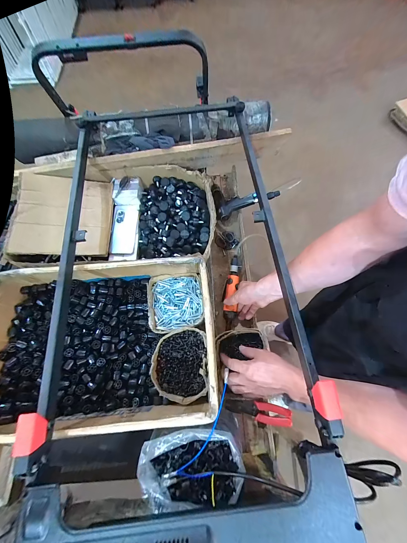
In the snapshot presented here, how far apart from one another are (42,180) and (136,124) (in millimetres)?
346

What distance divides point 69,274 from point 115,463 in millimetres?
503

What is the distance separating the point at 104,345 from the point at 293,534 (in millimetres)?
502

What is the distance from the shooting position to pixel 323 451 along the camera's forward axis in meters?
0.33

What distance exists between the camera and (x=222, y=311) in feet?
2.22

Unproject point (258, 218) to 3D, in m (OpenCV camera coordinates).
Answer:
(0.135, -0.131, 0.517)

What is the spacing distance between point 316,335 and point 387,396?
367mm

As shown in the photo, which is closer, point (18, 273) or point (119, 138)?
point (18, 273)

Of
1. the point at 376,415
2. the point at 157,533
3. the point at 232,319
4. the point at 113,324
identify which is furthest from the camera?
the point at 232,319

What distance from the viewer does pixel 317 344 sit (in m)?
0.71

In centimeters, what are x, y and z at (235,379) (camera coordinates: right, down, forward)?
(7.4, 25.2, 49.1)

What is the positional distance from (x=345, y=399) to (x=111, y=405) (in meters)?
0.50

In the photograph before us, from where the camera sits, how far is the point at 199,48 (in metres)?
0.60

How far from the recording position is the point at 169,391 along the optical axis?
51.8 centimetres

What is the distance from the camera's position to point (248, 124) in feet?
2.40

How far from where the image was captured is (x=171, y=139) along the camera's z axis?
674mm

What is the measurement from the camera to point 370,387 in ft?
1.21

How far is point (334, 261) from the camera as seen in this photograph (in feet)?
1.31

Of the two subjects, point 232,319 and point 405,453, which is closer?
point 405,453

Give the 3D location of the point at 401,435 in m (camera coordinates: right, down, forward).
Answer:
(0.290, 0.240, 0.308)

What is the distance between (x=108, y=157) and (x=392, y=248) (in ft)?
2.49

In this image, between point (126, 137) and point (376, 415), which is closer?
point (376, 415)

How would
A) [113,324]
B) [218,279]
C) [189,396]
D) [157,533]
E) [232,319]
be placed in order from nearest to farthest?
1. [157,533]
2. [189,396]
3. [113,324]
4. [232,319]
5. [218,279]
